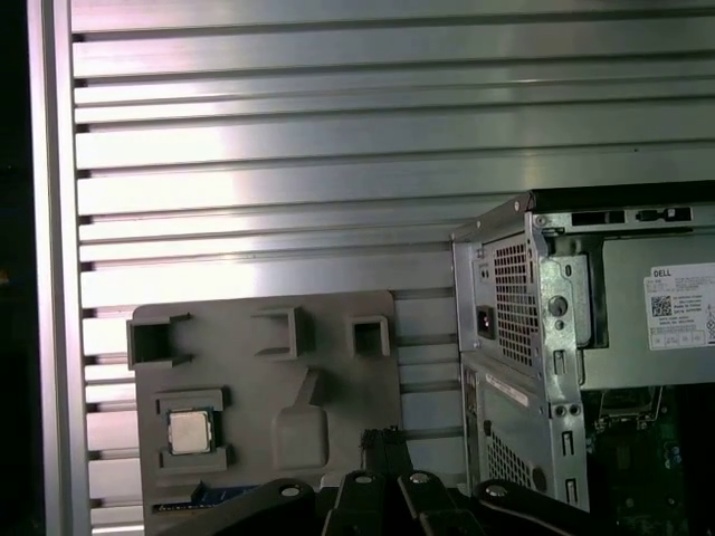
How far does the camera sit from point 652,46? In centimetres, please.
39.3 centimetres

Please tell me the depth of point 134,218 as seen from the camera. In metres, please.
0.378 metres

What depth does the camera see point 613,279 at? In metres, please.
0.222 metres

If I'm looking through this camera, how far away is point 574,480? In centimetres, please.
20.4 centimetres

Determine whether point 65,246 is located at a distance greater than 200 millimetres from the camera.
Yes

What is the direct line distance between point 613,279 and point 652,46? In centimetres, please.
30.1 centimetres

